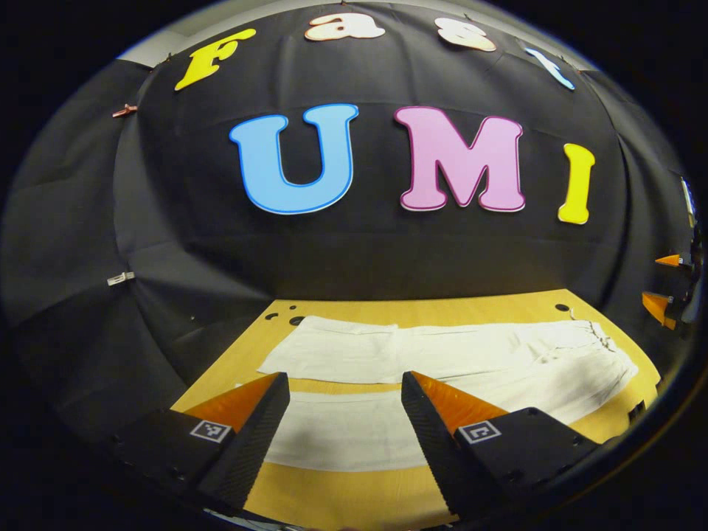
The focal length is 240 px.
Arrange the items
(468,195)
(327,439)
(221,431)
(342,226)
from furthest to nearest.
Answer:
(342,226) > (468,195) > (327,439) > (221,431)

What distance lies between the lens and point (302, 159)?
491 millimetres

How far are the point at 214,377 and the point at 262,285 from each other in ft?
1.25

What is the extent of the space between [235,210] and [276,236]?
0.472 feet

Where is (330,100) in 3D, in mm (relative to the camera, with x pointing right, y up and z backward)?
(-50, 432, -417)

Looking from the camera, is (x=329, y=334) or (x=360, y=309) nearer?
(x=329, y=334)

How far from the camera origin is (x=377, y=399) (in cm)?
35.0

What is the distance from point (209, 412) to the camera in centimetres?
8.2

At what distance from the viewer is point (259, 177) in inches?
20.19

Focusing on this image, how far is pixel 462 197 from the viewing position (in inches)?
19.13

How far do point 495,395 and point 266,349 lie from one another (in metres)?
0.52

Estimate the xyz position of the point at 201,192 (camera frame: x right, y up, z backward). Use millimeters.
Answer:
(-435, 241, -547)

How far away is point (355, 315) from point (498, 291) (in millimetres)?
441

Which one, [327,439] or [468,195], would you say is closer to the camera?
[327,439]

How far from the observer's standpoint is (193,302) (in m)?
0.67

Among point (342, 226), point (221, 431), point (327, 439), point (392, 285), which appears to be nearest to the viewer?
point (221, 431)

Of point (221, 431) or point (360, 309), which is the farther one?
point (360, 309)

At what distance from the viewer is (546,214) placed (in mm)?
462

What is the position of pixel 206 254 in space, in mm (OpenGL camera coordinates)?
(-470, 44, -650)

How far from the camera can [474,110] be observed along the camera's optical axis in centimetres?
37.7

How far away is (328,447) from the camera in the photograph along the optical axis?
249 mm

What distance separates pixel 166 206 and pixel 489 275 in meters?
1.03

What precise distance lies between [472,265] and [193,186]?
32.73 inches
